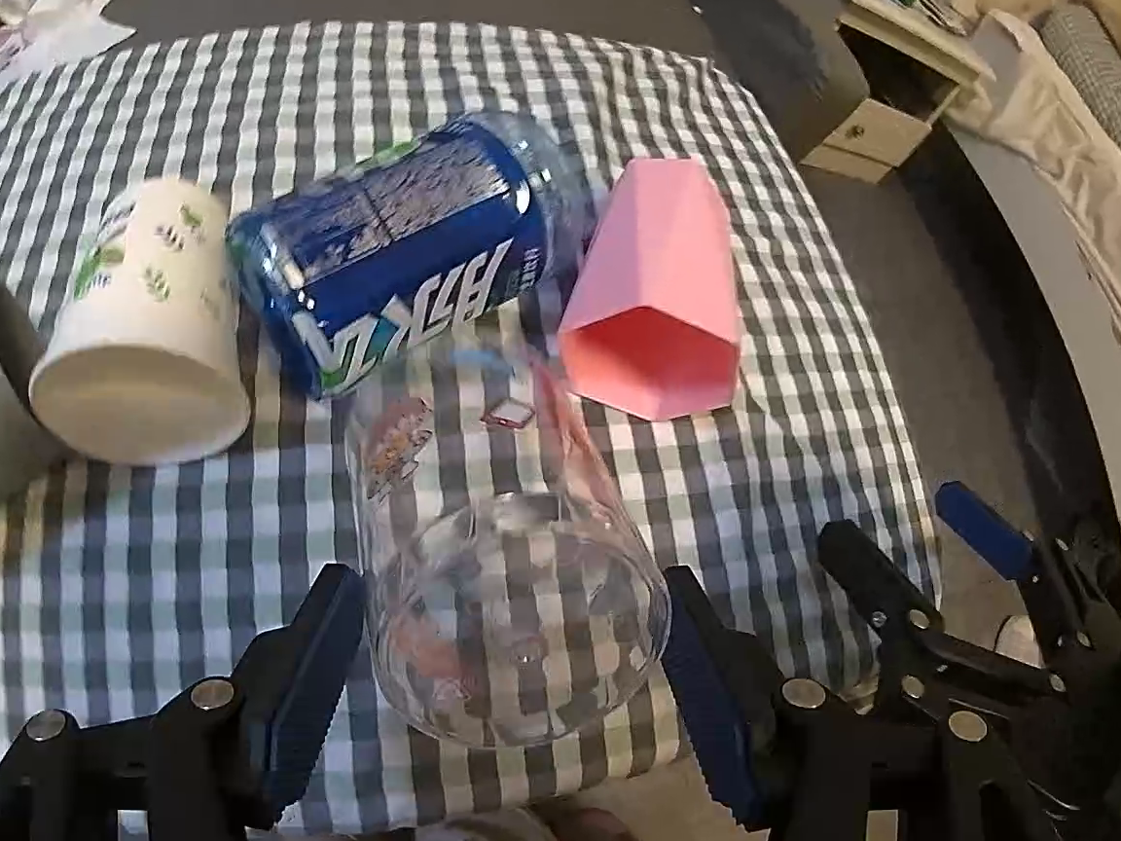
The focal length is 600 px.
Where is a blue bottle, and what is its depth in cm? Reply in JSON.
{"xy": [411, 275], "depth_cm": 16.5}
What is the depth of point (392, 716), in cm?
17.3
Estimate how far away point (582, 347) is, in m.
0.212
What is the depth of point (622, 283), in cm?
18.8
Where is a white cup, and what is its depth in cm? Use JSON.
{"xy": [148, 334], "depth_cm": 13.5}
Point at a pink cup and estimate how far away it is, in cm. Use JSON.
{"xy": [654, 295], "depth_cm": 17.8}
